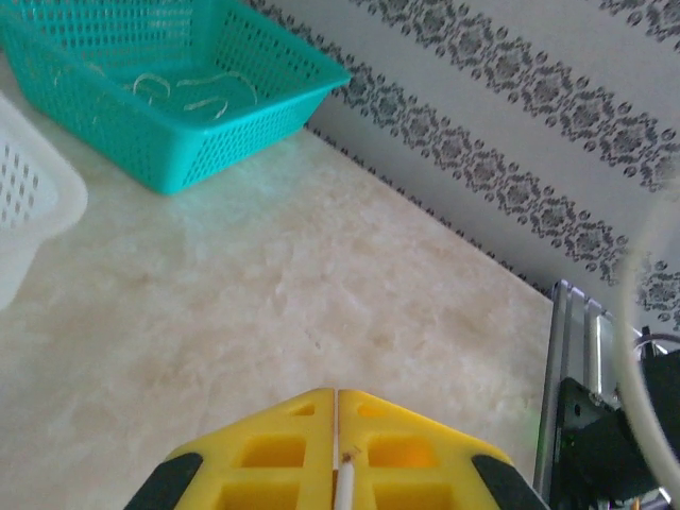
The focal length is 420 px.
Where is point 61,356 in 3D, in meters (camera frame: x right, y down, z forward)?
(-0.177, 0.064, 0.270)

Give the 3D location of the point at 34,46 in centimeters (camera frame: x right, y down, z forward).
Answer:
(-24.3, -17.3, 33.7)

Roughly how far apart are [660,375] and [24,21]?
22.25 inches

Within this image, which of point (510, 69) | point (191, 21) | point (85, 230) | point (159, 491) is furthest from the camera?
point (191, 21)

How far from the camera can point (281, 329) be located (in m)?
0.358

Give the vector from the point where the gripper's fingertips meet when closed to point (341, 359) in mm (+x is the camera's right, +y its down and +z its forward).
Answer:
(7, 53, 268)

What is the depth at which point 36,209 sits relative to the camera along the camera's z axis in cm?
24.7

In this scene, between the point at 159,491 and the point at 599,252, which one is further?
the point at 599,252

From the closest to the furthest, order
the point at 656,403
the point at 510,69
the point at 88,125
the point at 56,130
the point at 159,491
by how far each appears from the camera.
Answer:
the point at 159,491 < the point at 656,403 < the point at 88,125 < the point at 56,130 < the point at 510,69

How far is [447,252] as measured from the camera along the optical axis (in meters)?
0.556

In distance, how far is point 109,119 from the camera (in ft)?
1.175

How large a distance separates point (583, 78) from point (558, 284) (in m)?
0.289

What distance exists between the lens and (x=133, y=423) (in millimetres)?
260

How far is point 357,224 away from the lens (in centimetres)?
51.5

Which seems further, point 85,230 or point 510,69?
point 510,69

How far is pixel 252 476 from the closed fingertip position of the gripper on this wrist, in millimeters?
37

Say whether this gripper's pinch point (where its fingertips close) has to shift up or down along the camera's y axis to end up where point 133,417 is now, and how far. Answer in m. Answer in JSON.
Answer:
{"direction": "down", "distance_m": 0.066}

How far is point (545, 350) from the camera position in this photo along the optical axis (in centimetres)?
49.4

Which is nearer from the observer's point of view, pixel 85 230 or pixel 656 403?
pixel 656 403

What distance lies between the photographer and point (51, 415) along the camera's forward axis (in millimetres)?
245

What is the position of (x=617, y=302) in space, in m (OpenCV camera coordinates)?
(0.421, 0.065, 0.611)

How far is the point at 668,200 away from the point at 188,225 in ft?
1.914

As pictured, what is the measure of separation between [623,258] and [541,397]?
0.937 ft

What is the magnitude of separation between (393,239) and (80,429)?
0.382 metres

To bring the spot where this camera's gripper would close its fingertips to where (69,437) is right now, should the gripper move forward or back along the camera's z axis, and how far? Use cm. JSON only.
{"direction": "forward", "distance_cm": 14.8}

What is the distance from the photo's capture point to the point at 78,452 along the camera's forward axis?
0.238 meters

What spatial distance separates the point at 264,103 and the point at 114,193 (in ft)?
0.539
